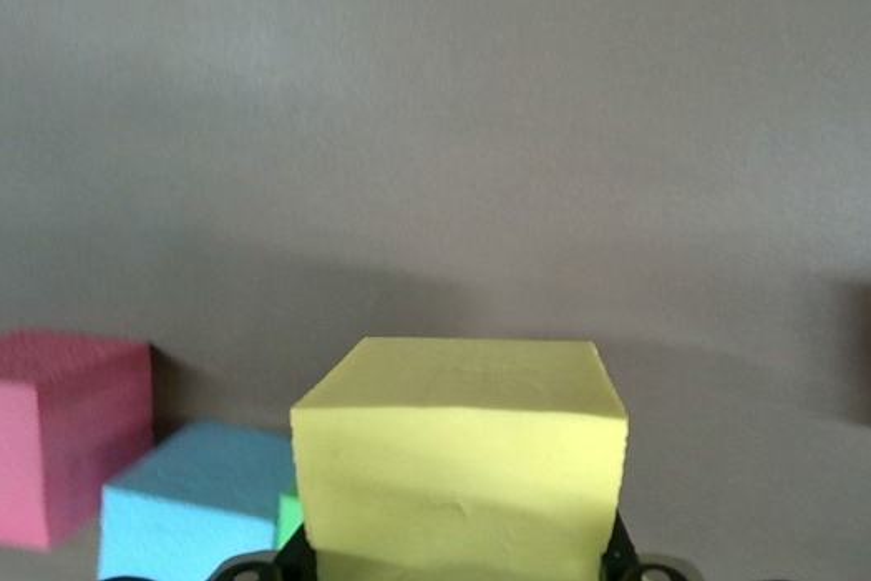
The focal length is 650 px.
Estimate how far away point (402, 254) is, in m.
0.255
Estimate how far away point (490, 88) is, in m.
0.241
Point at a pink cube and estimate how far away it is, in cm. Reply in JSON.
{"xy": [62, 402], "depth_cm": 22.2}
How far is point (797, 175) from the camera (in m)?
0.241
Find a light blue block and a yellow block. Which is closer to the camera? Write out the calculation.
Light blue block: at (194, 507), depth ≈ 21.4 cm
Yellow block: at (460, 463), depth ≈ 11.9 cm
Depths: 11.9 < 21.4
Answer: yellow block
